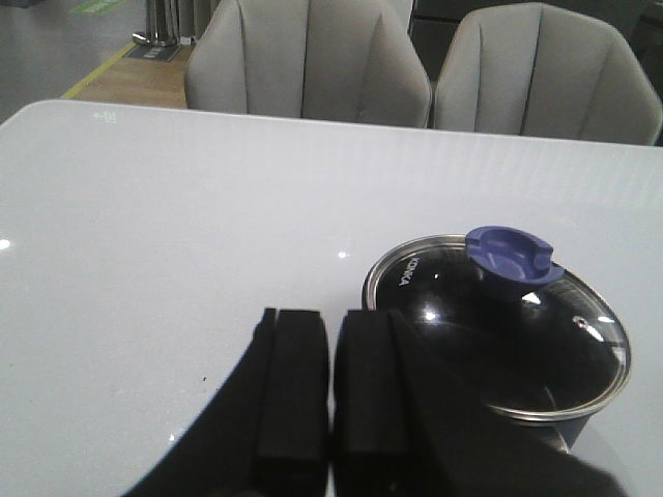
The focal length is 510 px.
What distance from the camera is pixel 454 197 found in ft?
2.197

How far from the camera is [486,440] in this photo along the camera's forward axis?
73 mm

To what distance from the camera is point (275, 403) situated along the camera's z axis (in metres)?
0.084

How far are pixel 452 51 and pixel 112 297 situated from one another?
866 millimetres

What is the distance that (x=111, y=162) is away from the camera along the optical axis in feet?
2.145

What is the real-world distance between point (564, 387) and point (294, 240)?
0.317 metres

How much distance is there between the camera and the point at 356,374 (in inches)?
3.75

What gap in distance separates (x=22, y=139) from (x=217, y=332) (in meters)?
0.445

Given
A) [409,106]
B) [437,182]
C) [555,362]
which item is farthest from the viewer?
[409,106]

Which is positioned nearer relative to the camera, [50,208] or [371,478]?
[371,478]

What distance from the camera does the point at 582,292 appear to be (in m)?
0.362

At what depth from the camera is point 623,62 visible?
1.064 meters

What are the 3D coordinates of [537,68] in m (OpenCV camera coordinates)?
(0.447, -0.345, 1.121)

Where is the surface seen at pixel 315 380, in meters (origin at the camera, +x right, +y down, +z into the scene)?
(-0.003, 0.027, 0.090)

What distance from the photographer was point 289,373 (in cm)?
9.2

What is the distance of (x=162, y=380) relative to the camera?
1.260ft

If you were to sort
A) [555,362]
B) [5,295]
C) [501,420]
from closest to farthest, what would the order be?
[501,420]
[555,362]
[5,295]

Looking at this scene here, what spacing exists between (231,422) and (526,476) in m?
0.042

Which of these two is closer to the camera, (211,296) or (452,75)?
(211,296)

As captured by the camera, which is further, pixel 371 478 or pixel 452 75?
pixel 452 75

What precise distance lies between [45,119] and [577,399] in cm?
74.3

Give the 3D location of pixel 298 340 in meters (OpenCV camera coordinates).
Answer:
(-0.007, 0.023, 0.102)

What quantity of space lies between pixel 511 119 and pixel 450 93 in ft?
0.659
